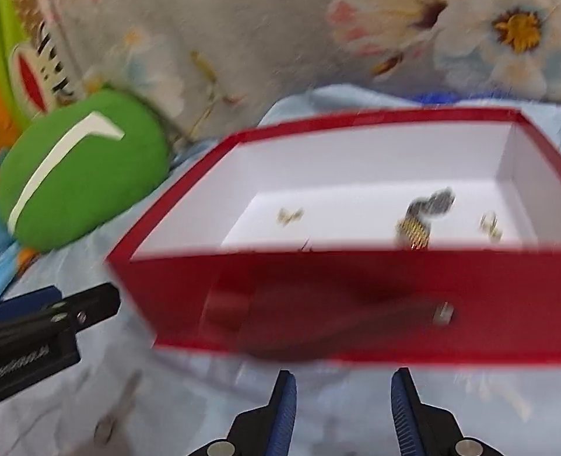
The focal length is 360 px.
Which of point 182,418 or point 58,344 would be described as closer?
point 58,344

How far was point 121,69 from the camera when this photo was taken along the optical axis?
0.603m

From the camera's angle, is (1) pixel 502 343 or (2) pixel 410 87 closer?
(1) pixel 502 343

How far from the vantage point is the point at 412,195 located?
36.6 cm

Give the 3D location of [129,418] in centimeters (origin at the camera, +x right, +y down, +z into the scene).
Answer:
(-11.9, 13.3, 22.6)

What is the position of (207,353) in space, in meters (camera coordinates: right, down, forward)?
(-0.058, 0.093, 0.261)

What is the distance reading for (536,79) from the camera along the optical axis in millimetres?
387

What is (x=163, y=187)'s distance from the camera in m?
0.592

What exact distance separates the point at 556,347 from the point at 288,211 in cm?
30.2

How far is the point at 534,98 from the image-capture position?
1.331 ft

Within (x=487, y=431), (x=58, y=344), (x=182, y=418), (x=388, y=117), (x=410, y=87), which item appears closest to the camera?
(x=58, y=344)

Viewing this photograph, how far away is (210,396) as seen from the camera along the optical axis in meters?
0.225

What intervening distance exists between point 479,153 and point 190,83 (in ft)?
1.560

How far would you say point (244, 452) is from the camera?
2.94 inches

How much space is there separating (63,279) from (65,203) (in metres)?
0.157

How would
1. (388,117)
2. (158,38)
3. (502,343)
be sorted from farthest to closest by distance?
(158,38)
(388,117)
(502,343)

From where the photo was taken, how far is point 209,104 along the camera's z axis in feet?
2.018

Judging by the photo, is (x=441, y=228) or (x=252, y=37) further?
(x=252, y=37)

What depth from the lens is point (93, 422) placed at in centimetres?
23.1

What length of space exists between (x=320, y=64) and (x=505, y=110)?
0.956 ft

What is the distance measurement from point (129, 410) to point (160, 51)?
0.552 m

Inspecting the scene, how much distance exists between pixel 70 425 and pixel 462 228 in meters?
0.387

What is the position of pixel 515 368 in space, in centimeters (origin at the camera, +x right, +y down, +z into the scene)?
(14.2, 8.2, 17.4)
